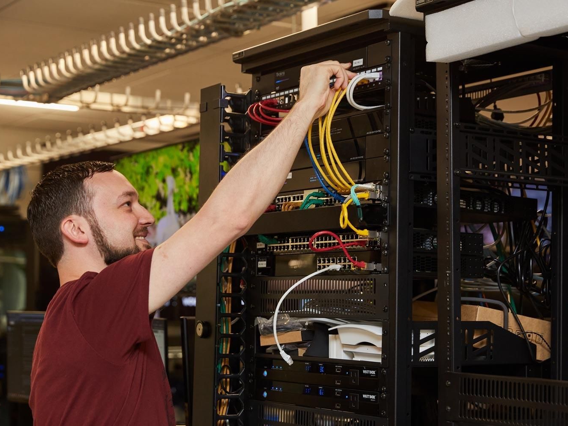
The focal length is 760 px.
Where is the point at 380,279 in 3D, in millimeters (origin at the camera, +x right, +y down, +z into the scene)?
(176, 121, 1381)

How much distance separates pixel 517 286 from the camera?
1.69 metres

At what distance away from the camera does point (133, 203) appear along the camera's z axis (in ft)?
5.01

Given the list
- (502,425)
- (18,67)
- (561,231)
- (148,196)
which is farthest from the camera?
(148,196)

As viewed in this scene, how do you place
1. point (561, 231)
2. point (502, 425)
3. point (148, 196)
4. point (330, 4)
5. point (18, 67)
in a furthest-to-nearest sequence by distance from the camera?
1. point (148, 196)
2. point (18, 67)
3. point (330, 4)
4. point (561, 231)
5. point (502, 425)

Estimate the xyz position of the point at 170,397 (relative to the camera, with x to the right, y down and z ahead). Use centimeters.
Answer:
(-22, 36, 146)

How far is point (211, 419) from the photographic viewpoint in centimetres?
165

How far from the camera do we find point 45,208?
146cm

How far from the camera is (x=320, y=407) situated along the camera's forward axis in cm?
150

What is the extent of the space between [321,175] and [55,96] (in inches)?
123

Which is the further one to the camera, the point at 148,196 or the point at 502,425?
the point at 148,196

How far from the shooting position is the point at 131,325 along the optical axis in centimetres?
123

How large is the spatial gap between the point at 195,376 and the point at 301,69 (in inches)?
28.4

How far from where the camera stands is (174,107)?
207 inches

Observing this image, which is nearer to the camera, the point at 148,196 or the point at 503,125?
the point at 503,125

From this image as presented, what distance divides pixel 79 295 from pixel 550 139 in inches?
36.7

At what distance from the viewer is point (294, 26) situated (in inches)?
162

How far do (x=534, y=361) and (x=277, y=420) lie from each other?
1.77 feet

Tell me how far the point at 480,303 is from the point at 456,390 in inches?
25.4

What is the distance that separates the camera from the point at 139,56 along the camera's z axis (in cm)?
349

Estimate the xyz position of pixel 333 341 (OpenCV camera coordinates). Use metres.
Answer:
(0.10, 0.26, 1.52)

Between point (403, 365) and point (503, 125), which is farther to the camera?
point (503, 125)

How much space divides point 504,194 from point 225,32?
1753 mm
